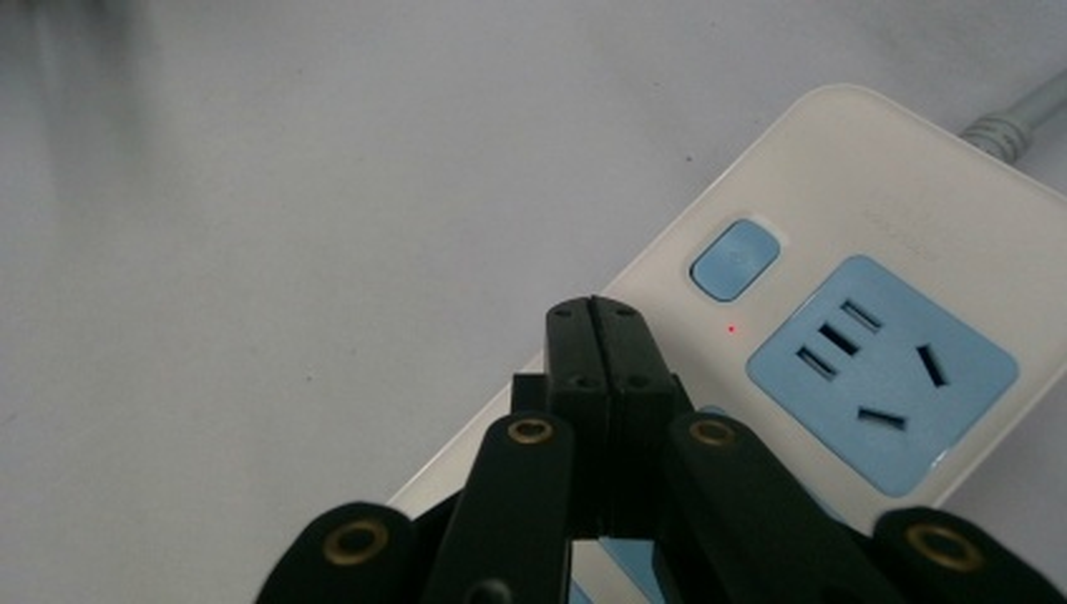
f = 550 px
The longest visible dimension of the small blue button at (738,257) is 0.018 metres.
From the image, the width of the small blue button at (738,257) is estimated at 0.011 metres.
